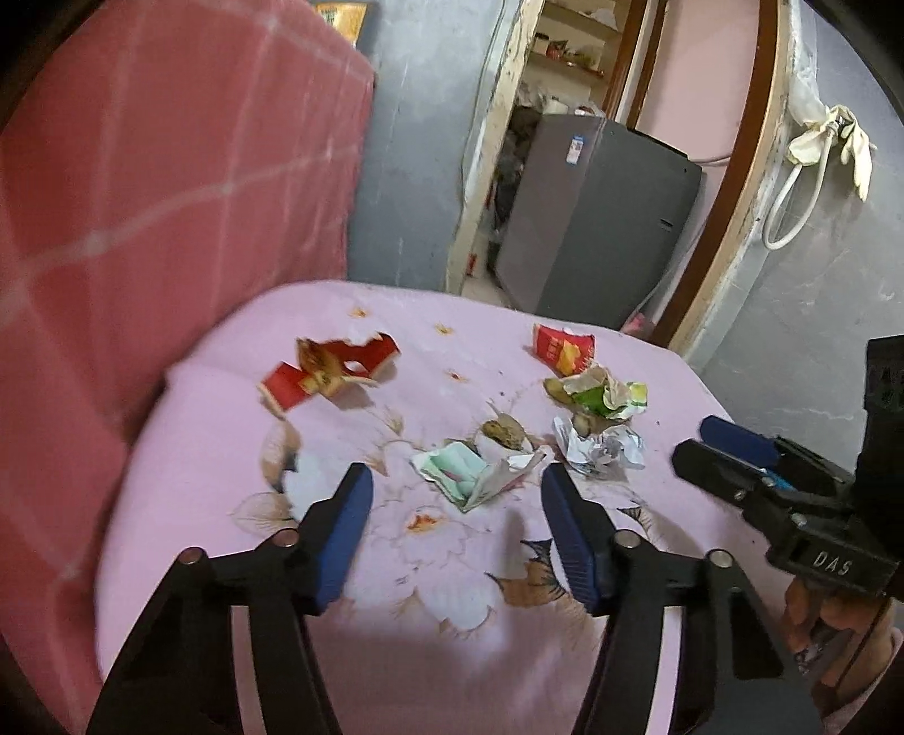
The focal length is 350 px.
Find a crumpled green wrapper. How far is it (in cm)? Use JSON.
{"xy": [608, 396], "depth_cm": 19.5}
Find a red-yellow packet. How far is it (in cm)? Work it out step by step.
Location: (563, 348)
Endpoints: (532, 347), (593, 359)
Apparent size = √((593 − 532)² + (359 − 347)²) = 62 px
Actual size ≈ 4.6 cm
Distance = focal length × actual size / apparent size = 350 × 4.6 / 62 = 26.0 cm
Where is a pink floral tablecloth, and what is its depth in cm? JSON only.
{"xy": [452, 651], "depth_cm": 9.1}
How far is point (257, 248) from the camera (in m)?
0.228
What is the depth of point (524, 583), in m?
0.118
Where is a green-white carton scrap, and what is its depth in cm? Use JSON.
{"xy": [464, 475], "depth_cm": 15.4}
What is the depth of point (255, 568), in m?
0.062
